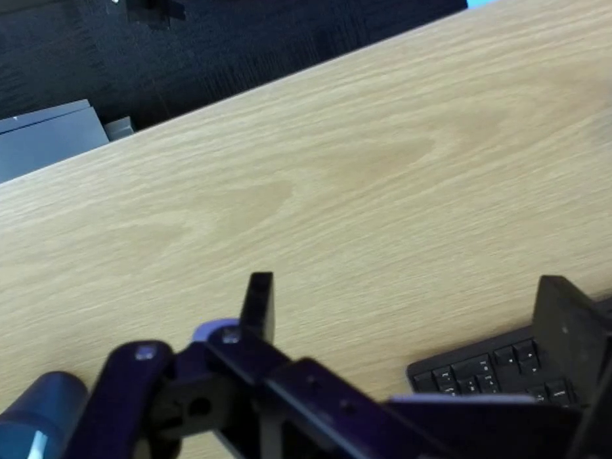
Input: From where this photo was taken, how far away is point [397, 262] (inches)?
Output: Point [397, 262] sits about 17.8 in away.
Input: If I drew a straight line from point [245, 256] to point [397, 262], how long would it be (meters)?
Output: Approximately 0.143 m.
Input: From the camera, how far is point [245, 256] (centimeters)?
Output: It's roughly 45.3 cm from the lens.
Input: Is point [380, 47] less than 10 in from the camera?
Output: no
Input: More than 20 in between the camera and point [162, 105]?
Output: yes
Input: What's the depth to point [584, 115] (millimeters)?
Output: Around 399 mm.
